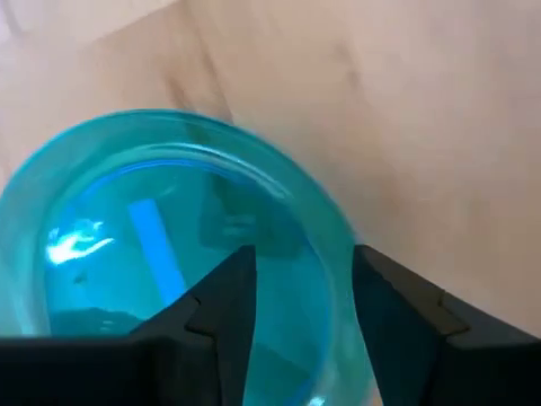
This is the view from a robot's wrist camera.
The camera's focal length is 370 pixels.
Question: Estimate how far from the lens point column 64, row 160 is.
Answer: approximately 15.1 cm

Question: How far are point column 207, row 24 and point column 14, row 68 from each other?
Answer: approximately 9.0 cm

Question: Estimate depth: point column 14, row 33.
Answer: approximately 15.3 cm

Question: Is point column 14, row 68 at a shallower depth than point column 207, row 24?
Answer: no

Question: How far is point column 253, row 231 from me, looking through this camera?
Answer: approximately 14.0 cm

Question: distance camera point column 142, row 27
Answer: approximately 14.1 cm

